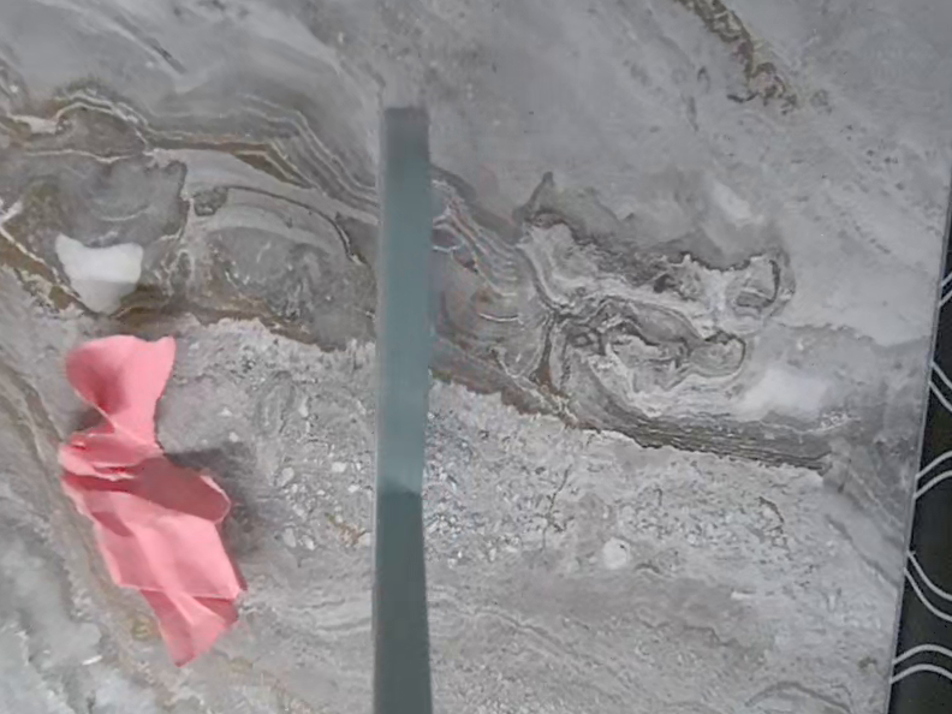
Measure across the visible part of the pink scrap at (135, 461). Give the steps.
Physical size ≈ 7.9 cm
Endpoints: (94, 340), (200, 653)
Size in pixels = √((200 − 94)² + (653 − 340)²) = 330 px
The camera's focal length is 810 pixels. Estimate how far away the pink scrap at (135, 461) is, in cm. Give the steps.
Distance from the camera = focal length × physical size ÷ size in pixels = 810 × 7.9 ÷ 330 = 19.4 cm
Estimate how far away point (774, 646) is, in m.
0.292
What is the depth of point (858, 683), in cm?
30.6
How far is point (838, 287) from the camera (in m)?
0.286
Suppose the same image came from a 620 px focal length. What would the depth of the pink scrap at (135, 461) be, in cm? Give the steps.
Distance from the camera = focal length × physical size ÷ size in pixels = 620 × 7.9 ÷ 330 = 14.8 cm
